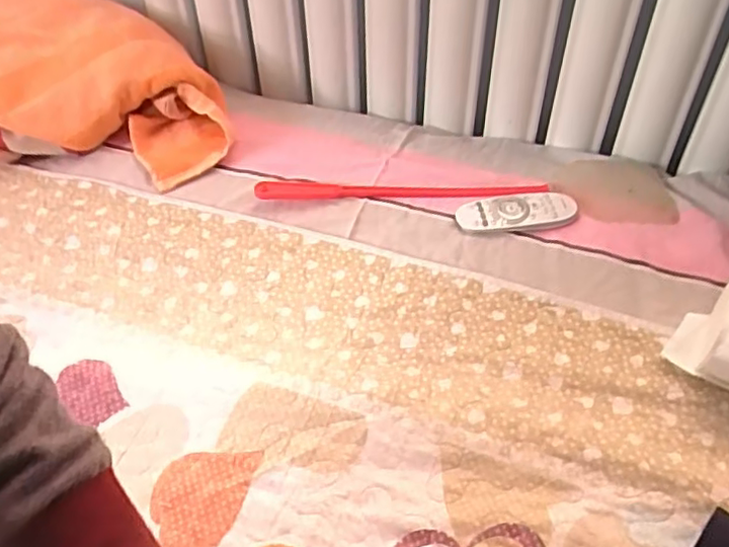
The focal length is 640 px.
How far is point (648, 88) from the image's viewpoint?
2.549 feet

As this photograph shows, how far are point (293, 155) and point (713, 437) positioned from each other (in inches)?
21.09

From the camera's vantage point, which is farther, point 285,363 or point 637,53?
point 637,53

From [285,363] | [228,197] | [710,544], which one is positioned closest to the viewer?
[710,544]

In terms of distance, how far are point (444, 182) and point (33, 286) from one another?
472 mm

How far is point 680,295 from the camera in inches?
25.57

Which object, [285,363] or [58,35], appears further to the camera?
[58,35]

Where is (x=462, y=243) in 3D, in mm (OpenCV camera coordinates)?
(106, -32, 699)

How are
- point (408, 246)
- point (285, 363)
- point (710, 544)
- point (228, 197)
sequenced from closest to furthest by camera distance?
point (710, 544) < point (285, 363) < point (408, 246) < point (228, 197)

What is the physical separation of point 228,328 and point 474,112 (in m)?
0.507

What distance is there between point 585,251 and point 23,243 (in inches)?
24.94

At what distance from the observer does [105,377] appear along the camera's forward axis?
0.620 m

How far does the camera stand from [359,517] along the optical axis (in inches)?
20.81

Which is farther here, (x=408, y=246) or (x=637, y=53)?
(x=637, y=53)

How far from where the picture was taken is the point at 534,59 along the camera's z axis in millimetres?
833

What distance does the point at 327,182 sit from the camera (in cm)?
76.1

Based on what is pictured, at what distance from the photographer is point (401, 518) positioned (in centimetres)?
52.7

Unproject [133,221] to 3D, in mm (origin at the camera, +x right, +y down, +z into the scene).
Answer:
(-270, -61, 750)

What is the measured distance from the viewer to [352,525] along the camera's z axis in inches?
20.64

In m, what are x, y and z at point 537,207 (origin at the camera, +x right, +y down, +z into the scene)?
(0.192, -0.074, 0.713)

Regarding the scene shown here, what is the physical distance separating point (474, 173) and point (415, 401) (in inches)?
12.30

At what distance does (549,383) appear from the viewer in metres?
0.596

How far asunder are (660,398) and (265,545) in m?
0.369
